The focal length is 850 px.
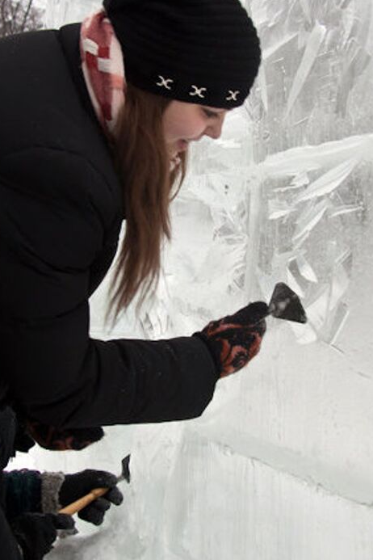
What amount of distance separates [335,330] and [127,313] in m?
1.32

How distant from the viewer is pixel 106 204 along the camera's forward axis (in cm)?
113

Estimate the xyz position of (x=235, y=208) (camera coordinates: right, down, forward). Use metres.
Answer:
(0.12, -0.17, 2.07)

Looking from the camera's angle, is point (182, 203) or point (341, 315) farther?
point (182, 203)

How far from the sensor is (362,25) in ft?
5.11

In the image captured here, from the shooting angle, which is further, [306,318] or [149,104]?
[306,318]

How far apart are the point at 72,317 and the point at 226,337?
39 cm

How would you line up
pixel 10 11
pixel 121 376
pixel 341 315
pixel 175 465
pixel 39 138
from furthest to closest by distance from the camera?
pixel 10 11
pixel 175 465
pixel 341 315
pixel 121 376
pixel 39 138

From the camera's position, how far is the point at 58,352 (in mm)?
1152

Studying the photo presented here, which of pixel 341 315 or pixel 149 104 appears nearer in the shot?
pixel 149 104

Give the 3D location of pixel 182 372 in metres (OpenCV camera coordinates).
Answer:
(-0.01, 0.15, 1.34)

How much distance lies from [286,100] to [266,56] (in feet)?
0.45

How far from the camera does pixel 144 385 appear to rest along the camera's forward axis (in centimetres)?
130

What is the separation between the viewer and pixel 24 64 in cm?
115

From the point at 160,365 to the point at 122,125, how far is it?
0.38m

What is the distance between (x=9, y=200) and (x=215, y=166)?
1.28 metres

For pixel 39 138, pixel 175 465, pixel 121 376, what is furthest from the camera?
pixel 175 465

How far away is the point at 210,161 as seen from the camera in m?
2.34

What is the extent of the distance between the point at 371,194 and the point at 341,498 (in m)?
0.56

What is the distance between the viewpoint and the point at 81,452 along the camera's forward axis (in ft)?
9.90

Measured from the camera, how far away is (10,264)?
3.54 feet

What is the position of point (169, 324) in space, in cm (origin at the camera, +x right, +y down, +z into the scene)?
(-5, 13, 244)

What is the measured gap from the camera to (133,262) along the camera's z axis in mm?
1328
